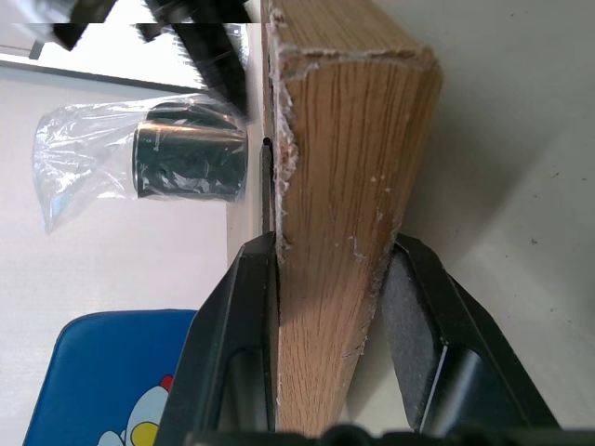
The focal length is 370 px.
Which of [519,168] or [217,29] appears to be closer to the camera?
[519,168]

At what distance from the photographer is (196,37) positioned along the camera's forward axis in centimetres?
18.7

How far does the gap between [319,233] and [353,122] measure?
24 millimetres

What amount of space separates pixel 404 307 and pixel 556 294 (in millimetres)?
30

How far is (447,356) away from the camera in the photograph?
0.063 metres

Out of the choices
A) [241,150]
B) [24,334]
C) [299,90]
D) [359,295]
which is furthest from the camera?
[24,334]

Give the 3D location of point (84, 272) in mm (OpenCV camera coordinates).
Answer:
(-411, 94, 700)

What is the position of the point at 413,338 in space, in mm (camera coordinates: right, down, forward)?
(23, 23, 72)

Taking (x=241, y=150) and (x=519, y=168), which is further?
(x=241, y=150)

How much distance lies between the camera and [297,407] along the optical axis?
14.7 centimetres

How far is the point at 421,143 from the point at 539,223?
3.2 centimetres

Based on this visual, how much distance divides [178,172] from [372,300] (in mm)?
317

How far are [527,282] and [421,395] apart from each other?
0.033 meters

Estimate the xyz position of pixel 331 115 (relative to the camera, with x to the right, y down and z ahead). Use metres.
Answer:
(0.006, -0.018, 0.062)

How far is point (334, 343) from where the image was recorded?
0.365 ft

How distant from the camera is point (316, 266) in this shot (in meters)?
0.082

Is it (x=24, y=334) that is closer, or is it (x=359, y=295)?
(x=359, y=295)

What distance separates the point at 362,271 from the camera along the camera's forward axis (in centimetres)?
8.5

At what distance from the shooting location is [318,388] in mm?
136

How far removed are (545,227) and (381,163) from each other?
1.49 inches

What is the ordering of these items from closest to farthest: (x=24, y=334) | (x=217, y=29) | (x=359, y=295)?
(x=359, y=295), (x=217, y=29), (x=24, y=334)

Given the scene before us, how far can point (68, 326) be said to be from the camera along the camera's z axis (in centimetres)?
29.4

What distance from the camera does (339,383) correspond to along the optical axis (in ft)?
0.446
